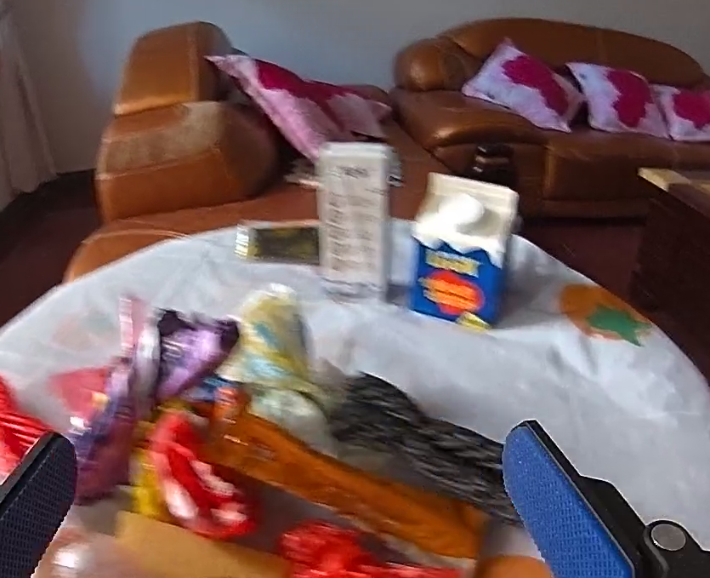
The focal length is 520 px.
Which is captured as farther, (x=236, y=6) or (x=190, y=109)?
(x=236, y=6)

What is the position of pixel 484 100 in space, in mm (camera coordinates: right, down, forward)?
(582, -816, 2152)

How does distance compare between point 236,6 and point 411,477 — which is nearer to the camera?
point 411,477

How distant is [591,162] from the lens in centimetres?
193.8

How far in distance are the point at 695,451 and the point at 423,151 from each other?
162.4cm

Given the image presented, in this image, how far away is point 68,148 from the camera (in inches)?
96.97

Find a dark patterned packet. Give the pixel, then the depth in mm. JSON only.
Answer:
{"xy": [420, 440], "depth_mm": 259}

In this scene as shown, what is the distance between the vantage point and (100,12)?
218.6cm

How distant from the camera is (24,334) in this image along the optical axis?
1.256 ft

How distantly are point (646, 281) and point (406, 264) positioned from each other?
1382 mm

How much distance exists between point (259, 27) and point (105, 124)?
0.963 m

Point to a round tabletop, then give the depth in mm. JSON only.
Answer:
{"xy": [590, 372], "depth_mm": 363}

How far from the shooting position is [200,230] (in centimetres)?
111.7

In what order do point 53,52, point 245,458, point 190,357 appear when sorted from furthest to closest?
point 53,52 → point 190,357 → point 245,458

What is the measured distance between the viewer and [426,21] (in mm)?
2547

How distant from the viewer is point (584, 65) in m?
2.361

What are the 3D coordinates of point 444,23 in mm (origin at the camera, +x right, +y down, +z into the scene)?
(520, -1423, 2565)

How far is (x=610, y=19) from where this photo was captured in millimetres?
2653

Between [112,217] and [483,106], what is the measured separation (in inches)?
58.54
